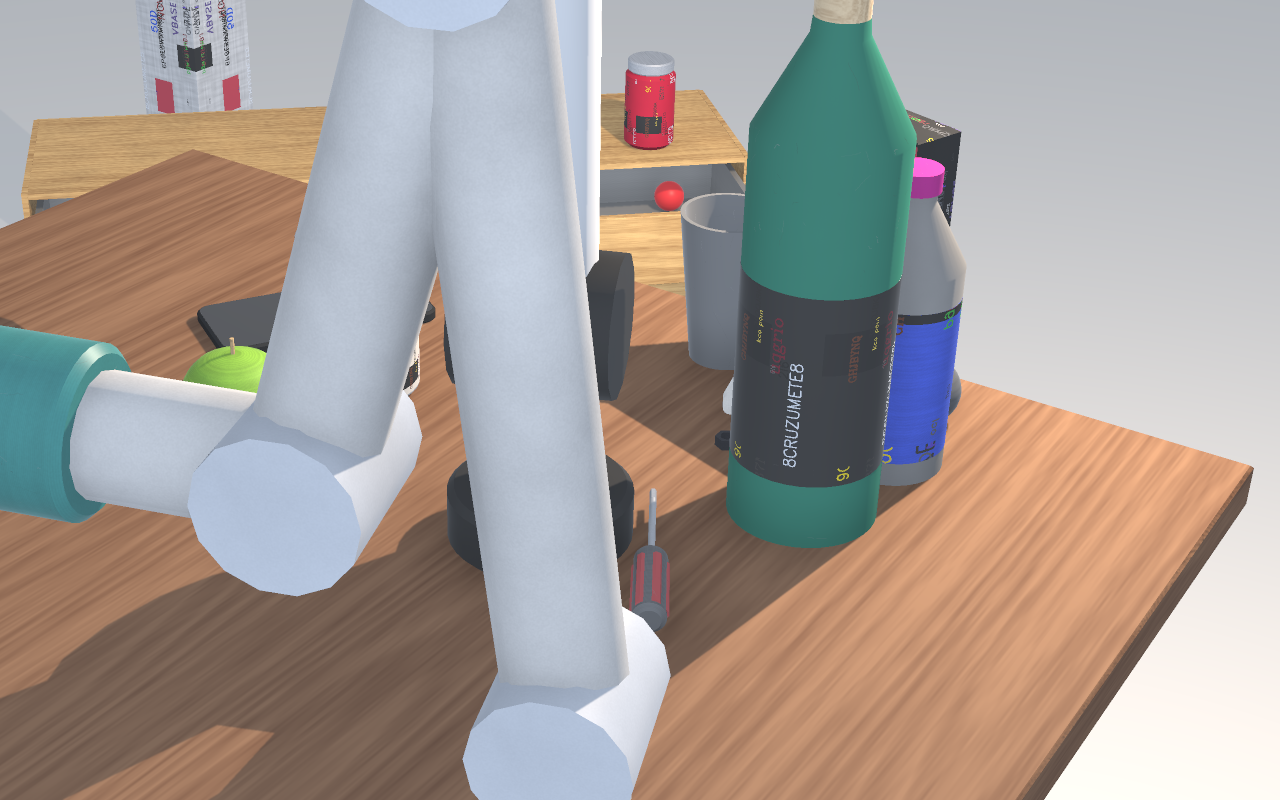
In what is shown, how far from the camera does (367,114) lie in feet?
1.674

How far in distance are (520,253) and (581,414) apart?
0.185ft

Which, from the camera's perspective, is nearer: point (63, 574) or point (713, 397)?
point (63, 574)

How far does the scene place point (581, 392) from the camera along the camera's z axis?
21.66 inches

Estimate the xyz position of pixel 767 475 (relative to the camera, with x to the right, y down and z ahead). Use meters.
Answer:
(0.071, 0.042, 1.055)

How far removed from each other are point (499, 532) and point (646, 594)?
431 millimetres

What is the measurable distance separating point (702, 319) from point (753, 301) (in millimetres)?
222

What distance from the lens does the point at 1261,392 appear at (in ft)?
9.896

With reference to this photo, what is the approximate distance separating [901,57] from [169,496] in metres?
3.998

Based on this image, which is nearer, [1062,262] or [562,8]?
[562,8]

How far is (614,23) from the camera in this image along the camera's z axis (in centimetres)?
458.2

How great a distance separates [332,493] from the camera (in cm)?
56.0

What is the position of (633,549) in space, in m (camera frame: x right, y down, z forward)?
(-0.004, 0.084, 1.063)

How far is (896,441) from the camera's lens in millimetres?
1117

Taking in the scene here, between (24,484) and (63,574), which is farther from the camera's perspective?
(63,574)

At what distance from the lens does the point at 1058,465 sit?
3.803 feet

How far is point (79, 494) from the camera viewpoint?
59.7 centimetres
